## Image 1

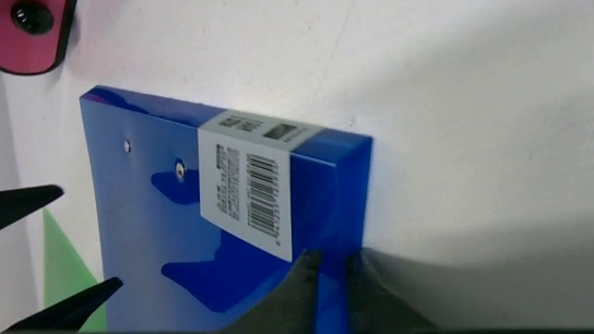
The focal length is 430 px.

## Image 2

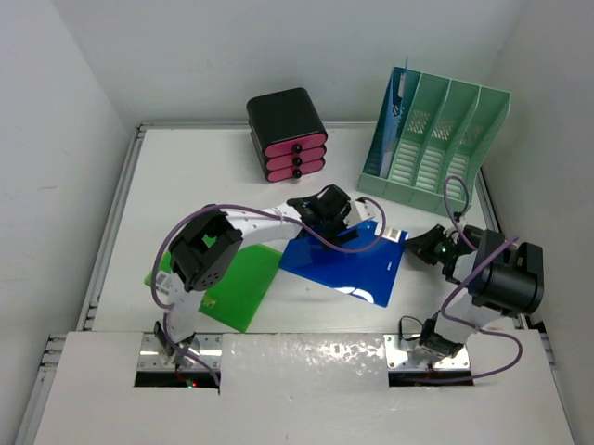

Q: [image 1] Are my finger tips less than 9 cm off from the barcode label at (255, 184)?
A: Yes.
